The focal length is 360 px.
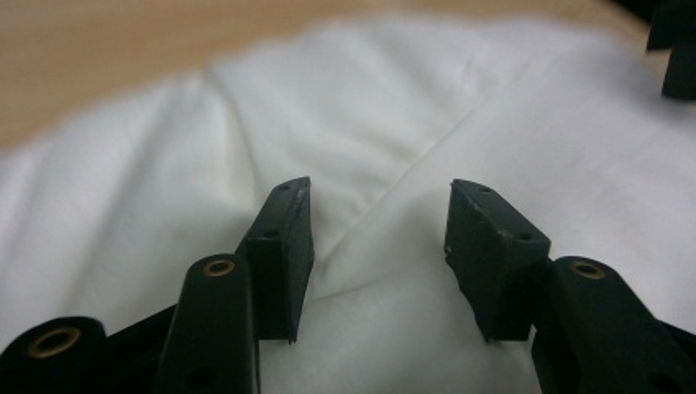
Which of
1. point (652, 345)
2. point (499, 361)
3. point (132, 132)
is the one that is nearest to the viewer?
point (652, 345)

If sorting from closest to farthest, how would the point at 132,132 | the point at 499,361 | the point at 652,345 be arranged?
the point at 652,345, the point at 499,361, the point at 132,132

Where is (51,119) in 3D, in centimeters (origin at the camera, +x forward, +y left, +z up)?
(18.8, 15.8, 4.2)

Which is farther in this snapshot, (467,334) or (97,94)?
(97,94)

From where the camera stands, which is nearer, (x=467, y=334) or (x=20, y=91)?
(x=467, y=334)

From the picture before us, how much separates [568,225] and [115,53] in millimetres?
291

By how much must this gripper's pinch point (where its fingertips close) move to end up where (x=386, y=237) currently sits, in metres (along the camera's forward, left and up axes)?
(0.058, -0.009, -0.012)

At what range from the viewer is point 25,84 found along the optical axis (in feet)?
0.649

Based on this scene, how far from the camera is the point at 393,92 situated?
0.769 ft

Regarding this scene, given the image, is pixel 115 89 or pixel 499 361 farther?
pixel 115 89

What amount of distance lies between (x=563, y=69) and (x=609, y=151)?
9.4 centimetres

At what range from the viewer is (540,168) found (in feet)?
0.727

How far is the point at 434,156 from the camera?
0.211 m

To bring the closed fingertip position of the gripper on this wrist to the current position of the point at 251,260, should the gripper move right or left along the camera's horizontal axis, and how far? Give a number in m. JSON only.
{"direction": "left", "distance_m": 0.031}

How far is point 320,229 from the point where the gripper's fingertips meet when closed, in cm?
6.1

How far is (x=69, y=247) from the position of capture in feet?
0.506

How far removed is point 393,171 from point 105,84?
175mm

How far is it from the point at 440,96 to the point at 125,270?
209mm

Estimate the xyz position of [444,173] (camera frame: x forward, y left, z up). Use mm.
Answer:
(204, -55, 14)

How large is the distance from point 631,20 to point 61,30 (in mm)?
514

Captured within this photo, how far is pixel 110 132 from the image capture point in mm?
189

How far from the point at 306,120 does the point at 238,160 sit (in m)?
0.046

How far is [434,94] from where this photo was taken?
24.2cm

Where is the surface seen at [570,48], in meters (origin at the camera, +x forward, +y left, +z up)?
(0.319, -0.201, 0.135)

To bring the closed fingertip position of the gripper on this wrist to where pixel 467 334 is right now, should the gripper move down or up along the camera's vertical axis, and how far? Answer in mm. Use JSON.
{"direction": "down", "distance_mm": 46}

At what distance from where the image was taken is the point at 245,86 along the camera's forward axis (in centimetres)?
21.7

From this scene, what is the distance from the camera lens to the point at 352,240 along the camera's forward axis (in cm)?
16.9
